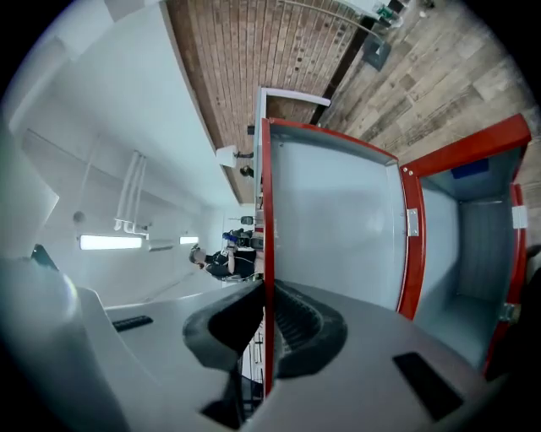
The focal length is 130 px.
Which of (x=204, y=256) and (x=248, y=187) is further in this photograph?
(x=248, y=187)

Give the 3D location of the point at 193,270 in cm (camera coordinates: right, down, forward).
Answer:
(-312.9, 210.3, 461.4)

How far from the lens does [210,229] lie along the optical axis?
16.318 feet

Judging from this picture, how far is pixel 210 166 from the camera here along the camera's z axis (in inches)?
86.62

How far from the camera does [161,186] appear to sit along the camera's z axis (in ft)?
8.084

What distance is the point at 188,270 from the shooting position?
430.1cm

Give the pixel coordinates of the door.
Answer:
(268, 212)

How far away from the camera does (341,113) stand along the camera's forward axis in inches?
33.87

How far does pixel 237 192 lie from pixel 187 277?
366.3 centimetres

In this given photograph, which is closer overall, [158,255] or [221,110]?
[221,110]

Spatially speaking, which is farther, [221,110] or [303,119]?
[303,119]

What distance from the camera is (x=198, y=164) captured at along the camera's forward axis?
2.069m

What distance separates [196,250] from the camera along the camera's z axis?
1.419 m

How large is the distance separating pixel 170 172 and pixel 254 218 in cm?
277.0

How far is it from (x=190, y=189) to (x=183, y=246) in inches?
85.17

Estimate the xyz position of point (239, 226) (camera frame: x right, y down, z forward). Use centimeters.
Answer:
(-121.1, 30.1, 509.9)

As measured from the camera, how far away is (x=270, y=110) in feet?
3.951

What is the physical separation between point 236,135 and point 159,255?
11.417ft
